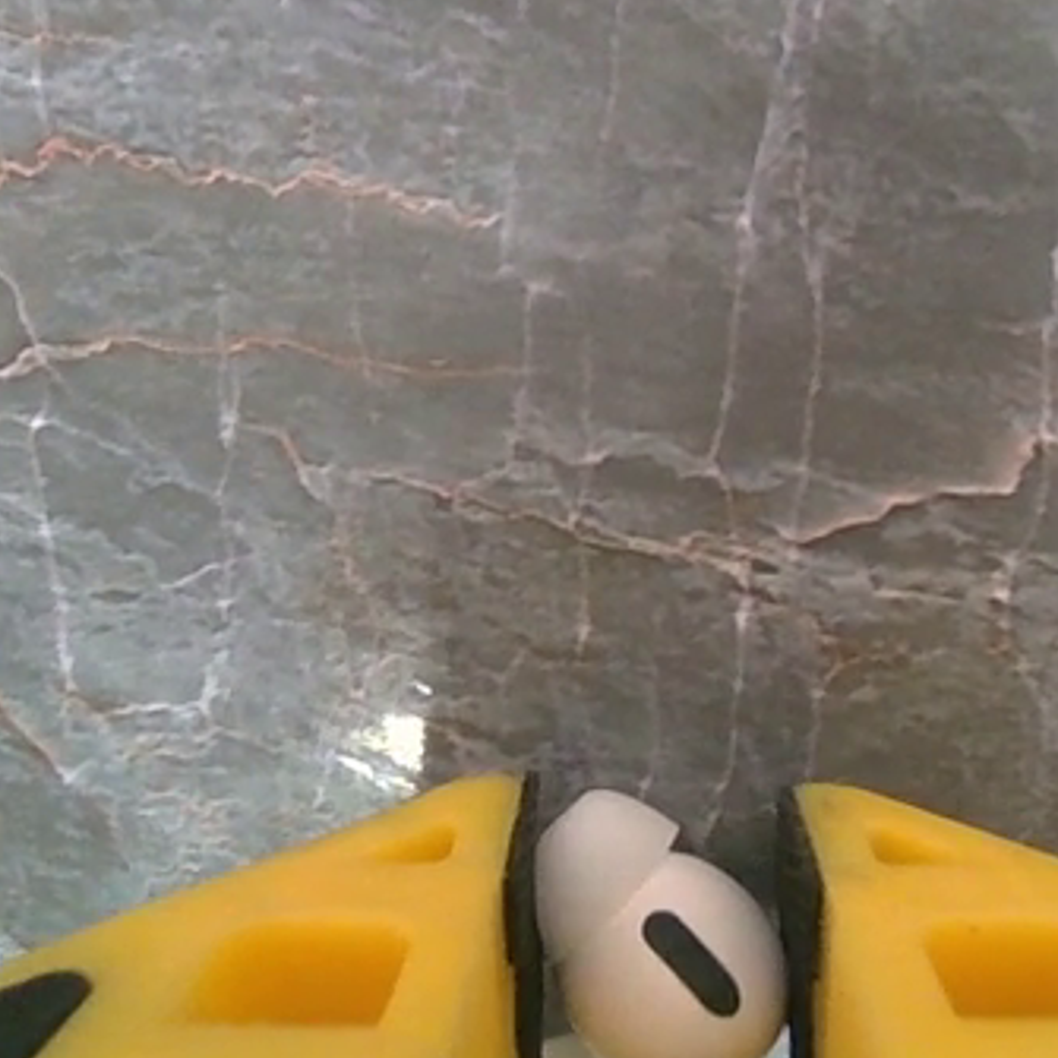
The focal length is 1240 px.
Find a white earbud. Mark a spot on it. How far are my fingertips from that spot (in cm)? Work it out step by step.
Where the fingertips would meet: pixel (671, 839), depth: about 9.3 cm
White earbud: pixel (658, 939), depth: about 8.3 cm
Ahead = object depth - fingertip depth = 8.3 - 9.3 = -1.0 cm
Right of the fingertips: about -0.1 cm
Down from the fingertips: about 0.3 cm
Straight-line distance = sqrt(ahead^2 + right^2 + down^2) = sqrt((-1.0)^2 + (-0.1)^2 + 0.3^2) = 1.0 cm
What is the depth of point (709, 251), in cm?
8.8
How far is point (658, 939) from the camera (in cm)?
8.3
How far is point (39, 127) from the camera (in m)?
0.094
